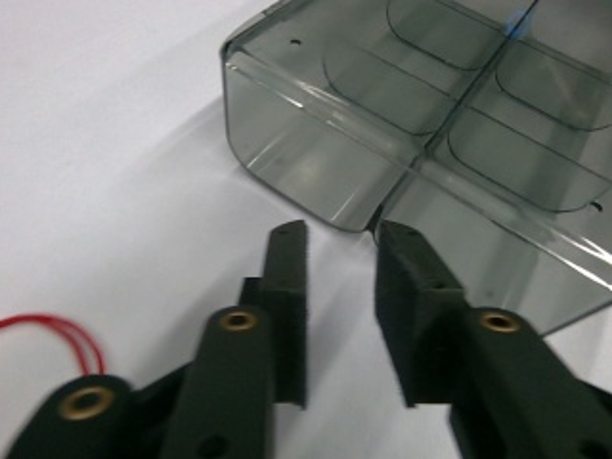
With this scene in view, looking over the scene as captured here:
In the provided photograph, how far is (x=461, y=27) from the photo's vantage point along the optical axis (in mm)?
231

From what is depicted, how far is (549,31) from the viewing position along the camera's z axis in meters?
0.224

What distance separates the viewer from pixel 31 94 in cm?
16.5

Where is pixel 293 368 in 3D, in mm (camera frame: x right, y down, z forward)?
(-2, 25, 75)

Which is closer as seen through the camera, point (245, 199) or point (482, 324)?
point (482, 324)

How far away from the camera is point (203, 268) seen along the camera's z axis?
0.135 meters

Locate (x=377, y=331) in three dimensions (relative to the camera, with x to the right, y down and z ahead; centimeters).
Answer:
(2.3, 3.3, 13.2)

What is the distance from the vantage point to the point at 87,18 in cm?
19.6

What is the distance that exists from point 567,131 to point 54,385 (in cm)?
22.6

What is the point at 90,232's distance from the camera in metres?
0.137

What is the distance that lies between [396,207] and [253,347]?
0.070 meters

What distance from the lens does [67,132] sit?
0.517ft

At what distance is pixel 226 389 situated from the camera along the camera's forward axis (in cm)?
5.6

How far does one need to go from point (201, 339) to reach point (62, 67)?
165 mm

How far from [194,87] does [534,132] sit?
0.510 ft

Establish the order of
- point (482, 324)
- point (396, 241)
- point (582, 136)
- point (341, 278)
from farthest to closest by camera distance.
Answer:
point (582, 136) → point (341, 278) → point (396, 241) → point (482, 324)

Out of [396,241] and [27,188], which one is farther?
[27,188]
